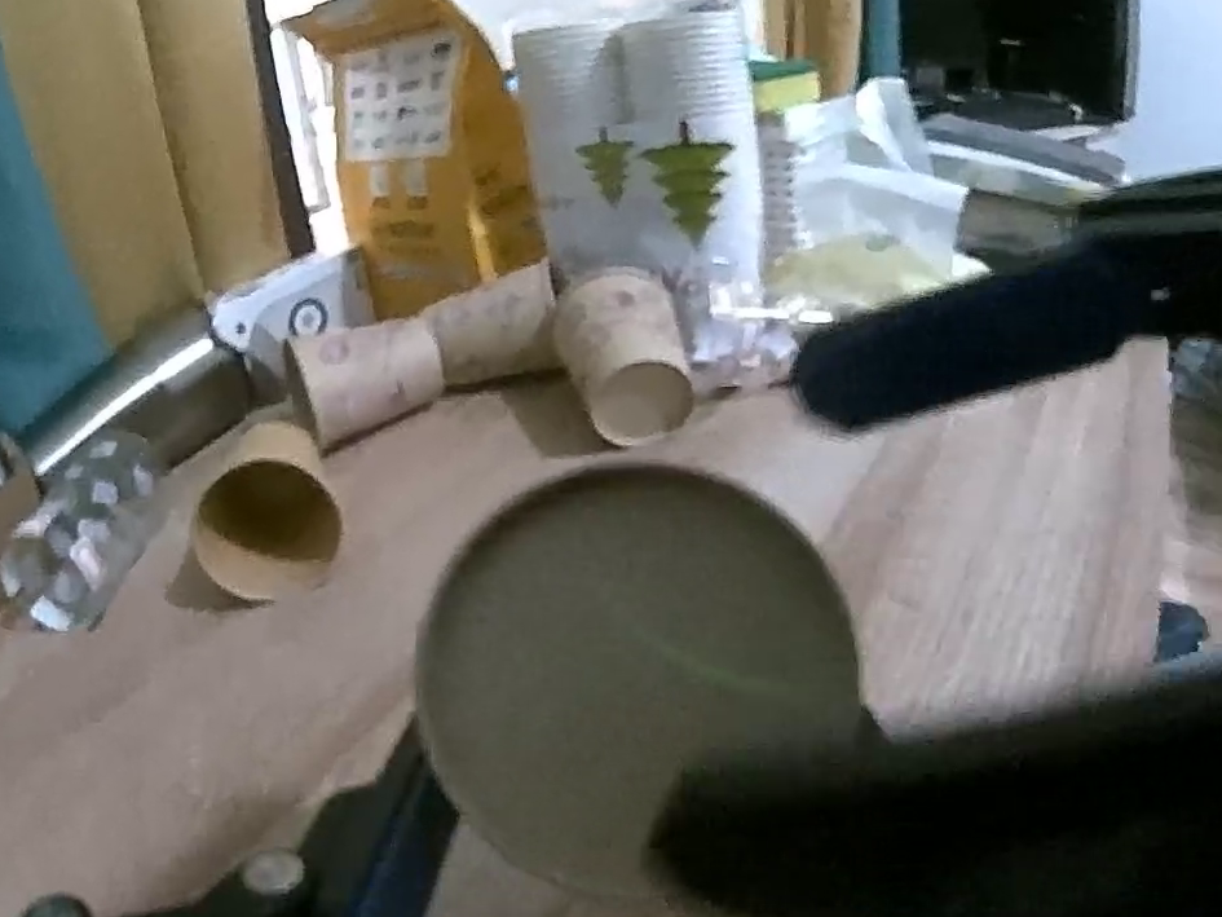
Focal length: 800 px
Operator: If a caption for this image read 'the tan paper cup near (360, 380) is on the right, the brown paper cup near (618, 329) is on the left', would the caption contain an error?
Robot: yes
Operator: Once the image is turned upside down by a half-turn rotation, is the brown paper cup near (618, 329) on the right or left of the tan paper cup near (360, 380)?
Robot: left
